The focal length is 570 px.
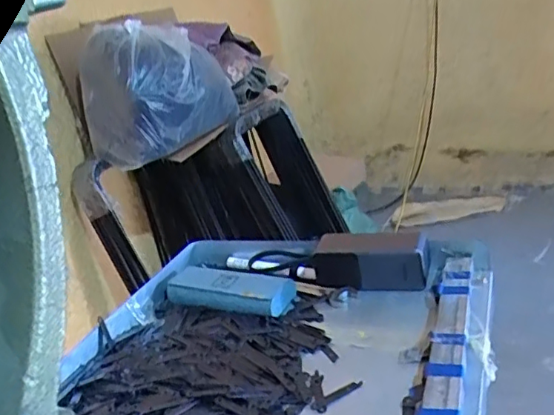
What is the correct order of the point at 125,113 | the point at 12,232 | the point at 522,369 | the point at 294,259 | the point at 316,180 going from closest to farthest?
the point at 12,232 < the point at 294,259 < the point at 125,113 < the point at 522,369 < the point at 316,180

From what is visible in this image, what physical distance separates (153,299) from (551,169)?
227.8cm

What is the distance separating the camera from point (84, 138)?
1.547 metres

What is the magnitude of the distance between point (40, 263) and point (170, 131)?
124.0cm

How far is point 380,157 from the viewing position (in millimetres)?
2757

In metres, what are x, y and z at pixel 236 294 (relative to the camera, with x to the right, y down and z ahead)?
(-0.047, 0.101, 0.668)

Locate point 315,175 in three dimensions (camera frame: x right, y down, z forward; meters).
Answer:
(0.122, -0.102, 1.825)

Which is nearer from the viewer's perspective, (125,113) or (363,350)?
(363,350)

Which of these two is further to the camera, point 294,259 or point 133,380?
point 294,259

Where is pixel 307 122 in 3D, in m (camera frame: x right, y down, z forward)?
(0.150, -0.419, 2.836)

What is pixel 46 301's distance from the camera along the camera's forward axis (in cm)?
20.0

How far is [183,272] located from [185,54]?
2.559ft

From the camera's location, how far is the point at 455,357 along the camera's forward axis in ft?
1.665

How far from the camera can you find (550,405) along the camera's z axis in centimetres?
157.8

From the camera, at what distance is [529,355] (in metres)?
1.639

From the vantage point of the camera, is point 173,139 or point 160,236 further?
point 160,236

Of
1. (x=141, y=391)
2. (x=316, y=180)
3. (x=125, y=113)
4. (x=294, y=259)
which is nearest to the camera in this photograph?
(x=141, y=391)

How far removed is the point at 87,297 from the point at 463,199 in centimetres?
170.7

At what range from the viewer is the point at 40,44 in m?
1.463

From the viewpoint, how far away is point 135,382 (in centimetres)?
56.0

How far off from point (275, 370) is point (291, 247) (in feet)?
0.747

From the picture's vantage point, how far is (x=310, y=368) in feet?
1.823

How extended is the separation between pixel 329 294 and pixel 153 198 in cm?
119.7
